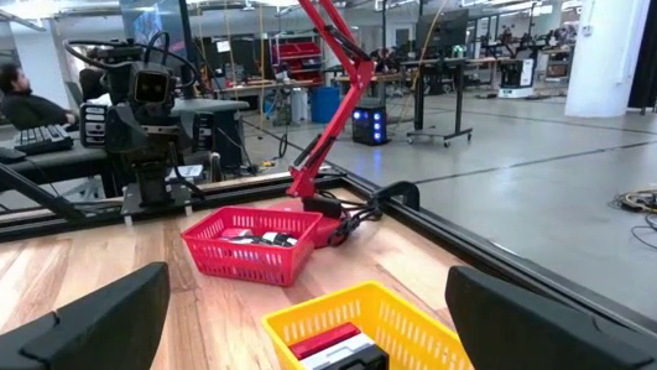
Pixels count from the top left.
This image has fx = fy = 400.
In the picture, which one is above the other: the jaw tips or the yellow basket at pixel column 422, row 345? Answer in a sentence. The jaw tips appear above the yellow basket at pixel column 422, row 345 in the picture.
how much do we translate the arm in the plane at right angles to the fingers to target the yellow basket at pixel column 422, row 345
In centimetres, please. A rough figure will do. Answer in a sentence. Correction is 10 centimeters right and 15 centimeters down.
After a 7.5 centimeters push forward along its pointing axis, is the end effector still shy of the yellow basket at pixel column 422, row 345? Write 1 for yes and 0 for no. 1
